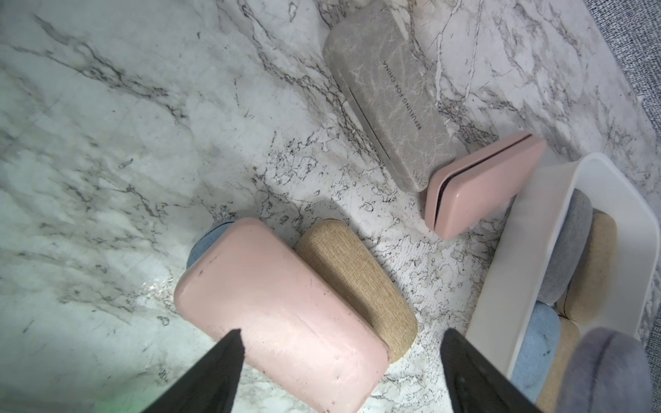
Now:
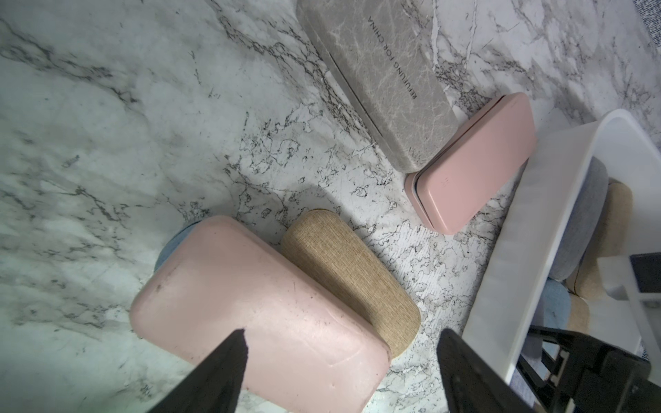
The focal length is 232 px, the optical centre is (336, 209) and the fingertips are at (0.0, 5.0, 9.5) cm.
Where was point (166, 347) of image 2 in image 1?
[201, 326]
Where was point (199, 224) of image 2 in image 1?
[234, 223]
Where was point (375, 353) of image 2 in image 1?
[376, 351]
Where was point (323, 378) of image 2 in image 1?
[329, 370]
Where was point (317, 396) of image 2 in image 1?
[323, 387]
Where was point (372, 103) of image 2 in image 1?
[383, 131]
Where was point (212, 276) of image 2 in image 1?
[244, 267]
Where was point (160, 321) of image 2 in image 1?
[200, 302]
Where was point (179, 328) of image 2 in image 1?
[214, 309]
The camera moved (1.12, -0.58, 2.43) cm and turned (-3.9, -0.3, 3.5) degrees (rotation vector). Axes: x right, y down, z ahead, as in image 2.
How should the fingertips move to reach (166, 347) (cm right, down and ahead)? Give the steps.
In image 1: (201, 326)
Lens distortion: small
Corrected for the turn = (201, 326) rotated by (3.9, 0.3, -3.5) degrees = (214, 314)
Parallax in x = 214 - 166 = 48 px
Pixels from centre = 214 - 336 = -122 px
Depth = (focal length * move right - pixels from centre * move ahead) / parallax = (232 * 1.12 - (-122) * 2.43) / 48 = (259.84 - (-296.46)) / 48 = 556.3 / 48 = 11.6 cm
Right of the camera ~ -8.6 cm
Down from the camera ~ 6.4 cm
Offset = (right, down, depth) - fingertips = (-8.6, 6.4, 11.6) - (0.0, 5.0, 9.5) = (-8.6, 1.4, 2.1) cm
If I closed now, would that point be between the fingertips? no
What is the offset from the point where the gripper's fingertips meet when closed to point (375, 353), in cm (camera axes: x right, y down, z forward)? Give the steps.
In image 1: (376, 351)
Lens distortion: small
Corrected for the turn = (376, 351) rotated by (3.9, 0.3, -3.5) degrees = (384, 328)
Parallax in y = 328 - 353 = -25 px
Pixels from centre = 328 - 209 = 119 px
Depth = (focal length * move down - pixels from centre * move ahead) / parallax = (232 * (-0.58) - 119 * 2.43) / (-25) = (-134.56 - 289.17) / (-25) = -423.73 / (-25) = 16.9 cm
Right of the camera ~ 2.8 cm
Down from the camera ~ 9.8 cm
Offset = (right, down, depth) - fingertips = (2.8, 9.8, 16.9) - (0.0, 5.0, 9.5) = (2.8, 4.8, 7.4) cm
If I closed now, would that point be between the fingertips? no
